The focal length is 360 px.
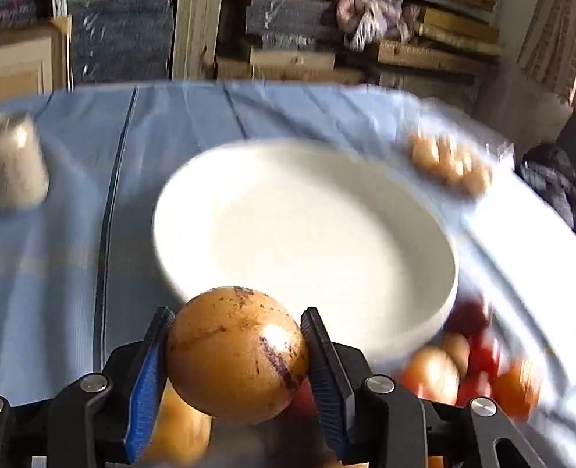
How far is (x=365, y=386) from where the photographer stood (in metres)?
0.078

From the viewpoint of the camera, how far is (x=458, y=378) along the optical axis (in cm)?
21.3

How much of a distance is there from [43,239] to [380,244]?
30.7 centimetres

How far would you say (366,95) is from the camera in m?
0.695

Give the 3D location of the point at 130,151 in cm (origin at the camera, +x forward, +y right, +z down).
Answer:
(39.8, -19.0, -10.2)

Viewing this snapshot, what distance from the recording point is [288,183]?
0.371m

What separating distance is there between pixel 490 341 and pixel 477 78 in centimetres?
169.5

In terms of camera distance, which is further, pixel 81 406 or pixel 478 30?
pixel 478 30

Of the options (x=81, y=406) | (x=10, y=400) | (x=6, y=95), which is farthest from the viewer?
(x=6, y=95)

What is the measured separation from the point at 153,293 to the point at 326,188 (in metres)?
0.210

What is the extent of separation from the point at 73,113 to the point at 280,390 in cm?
55.0

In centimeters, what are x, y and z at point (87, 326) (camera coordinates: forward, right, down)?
(21.4, -13.6, 6.6)

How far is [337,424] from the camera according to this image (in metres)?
0.073

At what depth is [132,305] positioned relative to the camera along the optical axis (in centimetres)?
23.9

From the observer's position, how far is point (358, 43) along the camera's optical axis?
1205mm

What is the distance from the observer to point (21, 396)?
0.537 ft

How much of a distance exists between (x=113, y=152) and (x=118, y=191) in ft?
0.292

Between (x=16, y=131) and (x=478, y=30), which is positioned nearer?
(x=16, y=131)

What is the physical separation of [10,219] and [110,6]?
3.630ft

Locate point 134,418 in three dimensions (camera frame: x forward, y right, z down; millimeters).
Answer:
(65, -32, 41)

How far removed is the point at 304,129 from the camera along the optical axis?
500 millimetres

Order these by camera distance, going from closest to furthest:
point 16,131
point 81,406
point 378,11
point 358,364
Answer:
1. point 81,406
2. point 358,364
3. point 16,131
4. point 378,11
